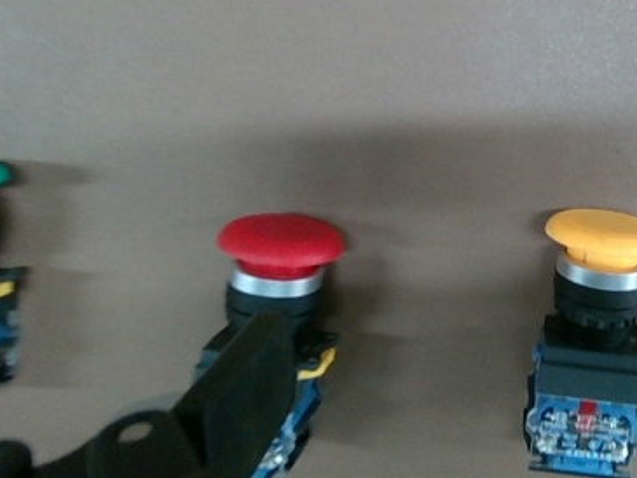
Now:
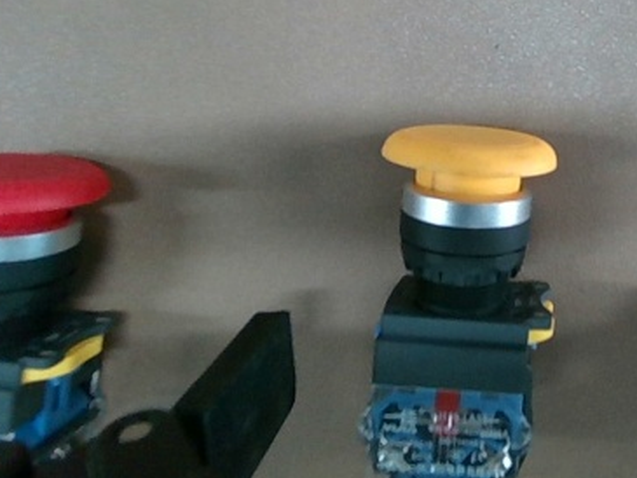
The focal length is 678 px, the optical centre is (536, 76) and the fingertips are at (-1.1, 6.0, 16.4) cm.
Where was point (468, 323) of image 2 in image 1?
[603, 354]
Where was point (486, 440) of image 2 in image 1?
[613, 435]
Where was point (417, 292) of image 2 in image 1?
[563, 327]
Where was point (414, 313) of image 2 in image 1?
[564, 344]
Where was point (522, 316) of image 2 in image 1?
out of view
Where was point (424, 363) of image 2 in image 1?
[572, 380]
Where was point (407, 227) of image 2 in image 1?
[560, 284]
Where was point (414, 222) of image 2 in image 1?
[566, 281]
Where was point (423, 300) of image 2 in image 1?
[567, 334]
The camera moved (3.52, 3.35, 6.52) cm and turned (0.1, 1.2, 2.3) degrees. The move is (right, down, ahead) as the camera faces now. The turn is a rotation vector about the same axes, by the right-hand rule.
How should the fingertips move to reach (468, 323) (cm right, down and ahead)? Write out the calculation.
Same point in image 1: (603, 354)
Lens distortion: small
Corrected for the turn = (603, 354) rotated by (-0.1, -1.2, -2.3) degrees = (600, 352)
Shift in x = 600 - 468 = 132 px
Pixels from centre = 600 - 536 = 64 px
Depth = (focal length * move right - pixels from centre * move ahead) / shift = (678 * 3.52 - 64 * 6.52) / 132 = (2386.56 - 417.28) / 132 = 1969.28 / 132 = 14.9 cm
Right of the camera = (x - centre x) * depth / focal length = (468 - 536) * 14.9 / 678 = -1.5 cm
Down from the camera = (y - centre y) * depth / focal length = (323 - 76) * 14.9 / 678 = 5.4 cm
Offset = (right, down, depth) - fingertips = (-1.5, 5.4, 14.9) - (-1.1, 6.0, 16.4) = (-0.4, -0.6, -1.5) cm
Between the fingers? yes
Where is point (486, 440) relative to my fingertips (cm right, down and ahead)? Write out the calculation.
Same point in image 1: (613, 435)
Lens distortion: small
Corrected for the turn = (613, 435) rotated by (-0.1, -1.2, -2.3) degrees = (613, 433)
Shift in x = 613 - 486 = 127 px
Pixels from centre = 613 - 536 = 77 px
Depth = (focal length * move right - pixels from centre * move ahead) / shift = (678 * 3.52 - 77 * 6.52) / 127 = (2386.56 - 502.04) / 127 = 1884.52 / 127 = 14.8 cm
Right of the camera = (x - centre x) * depth / focal length = (486 - 536) * 14.8 / 678 = -1.1 cm
Down from the camera = (y - centre y) * depth / focal length = (440 - 76) * 14.8 / 678 = 7.9 cm
Offset = (right, down, depth) - fingertips = (-1.1, 7.9, 14.8) - (-1.1, 6.0, 16.4) = (0.0, 1.9, -1.6) cm
Between the fingers? no
